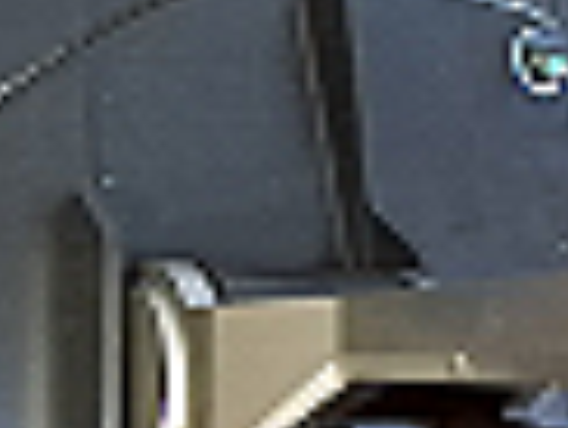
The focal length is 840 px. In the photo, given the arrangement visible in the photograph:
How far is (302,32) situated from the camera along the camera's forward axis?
0.645 meters

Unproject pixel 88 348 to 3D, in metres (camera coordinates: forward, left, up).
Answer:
(0.462, 0.110, -0.076)

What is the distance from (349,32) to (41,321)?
0.322m

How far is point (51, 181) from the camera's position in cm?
48.0

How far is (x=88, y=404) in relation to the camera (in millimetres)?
442

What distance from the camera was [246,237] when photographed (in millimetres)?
579

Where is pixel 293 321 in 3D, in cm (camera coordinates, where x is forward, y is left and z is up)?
(35.9, -0.4, -4.6)

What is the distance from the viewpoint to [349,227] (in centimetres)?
60.1

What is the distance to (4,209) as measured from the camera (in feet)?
1.514

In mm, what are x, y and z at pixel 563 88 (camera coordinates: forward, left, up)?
(736, -233, 104)

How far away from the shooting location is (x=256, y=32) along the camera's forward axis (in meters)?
0.630

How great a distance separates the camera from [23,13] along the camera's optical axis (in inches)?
19.45

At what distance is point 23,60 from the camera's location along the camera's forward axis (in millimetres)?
491
